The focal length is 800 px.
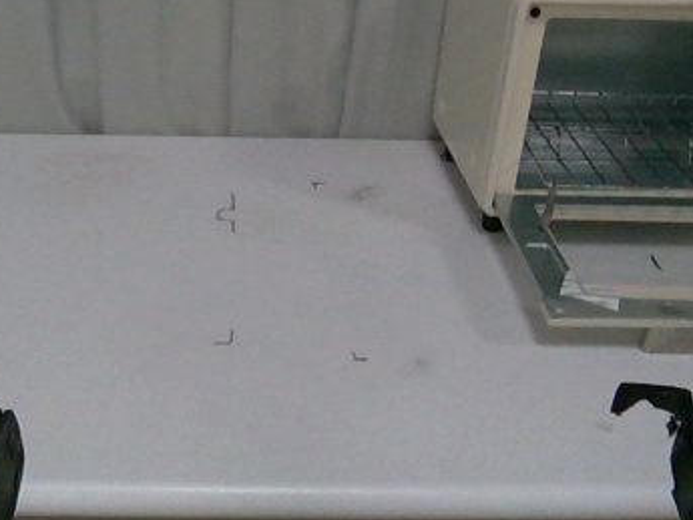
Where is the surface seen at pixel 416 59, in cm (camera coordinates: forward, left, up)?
(74.3, -6.3, 18.4)

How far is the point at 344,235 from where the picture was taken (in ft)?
2.092

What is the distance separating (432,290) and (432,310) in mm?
26

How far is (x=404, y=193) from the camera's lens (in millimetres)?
707

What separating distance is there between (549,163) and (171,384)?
38.3 centimetres

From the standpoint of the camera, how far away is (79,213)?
0.644 metres

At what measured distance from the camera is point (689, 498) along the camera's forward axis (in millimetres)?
110

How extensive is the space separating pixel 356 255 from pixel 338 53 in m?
0.231

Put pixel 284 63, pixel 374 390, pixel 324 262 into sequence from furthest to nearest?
pixel 284 63
pixel 324 262
pixel 374 390

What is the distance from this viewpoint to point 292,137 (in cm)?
78.9

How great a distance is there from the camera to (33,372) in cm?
46.8

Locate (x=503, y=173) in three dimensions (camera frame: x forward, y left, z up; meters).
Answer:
(0.598, -0.112, 0.063)

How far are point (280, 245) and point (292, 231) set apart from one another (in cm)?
2.4

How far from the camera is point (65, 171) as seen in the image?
2.305ft

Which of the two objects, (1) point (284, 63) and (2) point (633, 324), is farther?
(1) point (284, 63)

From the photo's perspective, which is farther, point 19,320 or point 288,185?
point 288,185

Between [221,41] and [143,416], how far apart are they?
0.411 meters

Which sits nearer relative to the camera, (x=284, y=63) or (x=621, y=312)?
(x=621, y=312)

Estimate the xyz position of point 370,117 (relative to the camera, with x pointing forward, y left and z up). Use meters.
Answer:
(0.775, -0.022, 0.137)

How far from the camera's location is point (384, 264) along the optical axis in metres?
0.605

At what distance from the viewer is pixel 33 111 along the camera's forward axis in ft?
2.437

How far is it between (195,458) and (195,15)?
44.5 centimetres

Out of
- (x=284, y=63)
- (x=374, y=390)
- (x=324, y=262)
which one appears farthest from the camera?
(x=284, y=63)
